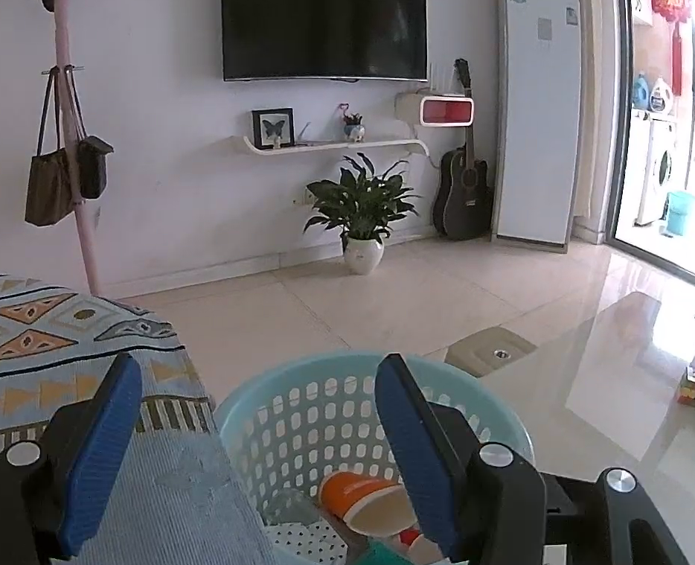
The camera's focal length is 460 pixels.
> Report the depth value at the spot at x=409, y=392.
approximately 0.10 m
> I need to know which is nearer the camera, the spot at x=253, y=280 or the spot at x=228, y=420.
the spot at x=228, y=420
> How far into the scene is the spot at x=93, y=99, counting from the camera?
approximately 1.48 m
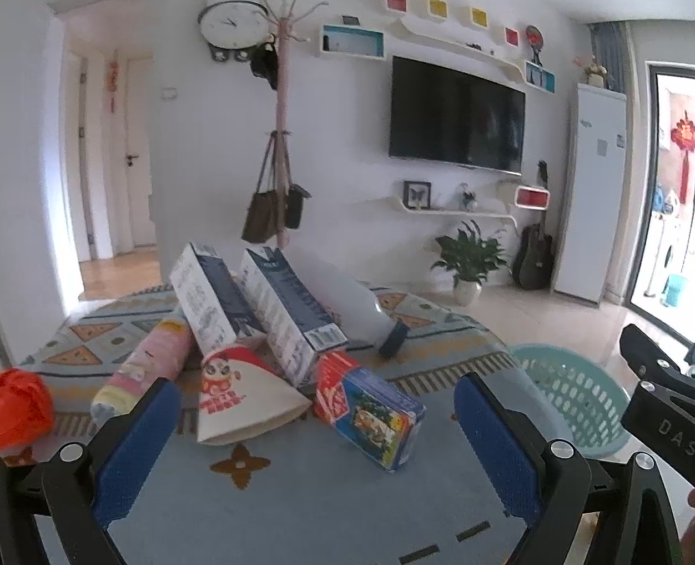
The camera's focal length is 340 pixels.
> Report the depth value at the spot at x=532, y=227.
approximately 2.41 m
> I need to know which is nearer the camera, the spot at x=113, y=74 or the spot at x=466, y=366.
the spot at x=466, y=366
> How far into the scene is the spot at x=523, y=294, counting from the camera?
approximately 2.42 m
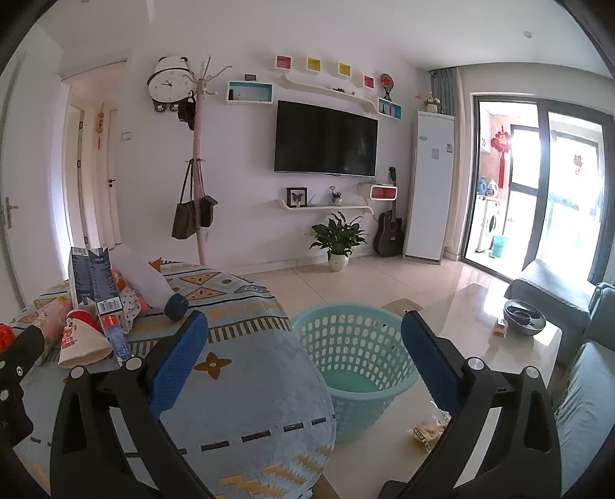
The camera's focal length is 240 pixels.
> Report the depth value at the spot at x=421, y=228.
approximately 2.47 m
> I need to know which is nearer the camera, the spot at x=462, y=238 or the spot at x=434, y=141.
the spot at x=434, y=141
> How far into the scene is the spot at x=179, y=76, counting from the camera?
approximately 1.27 m
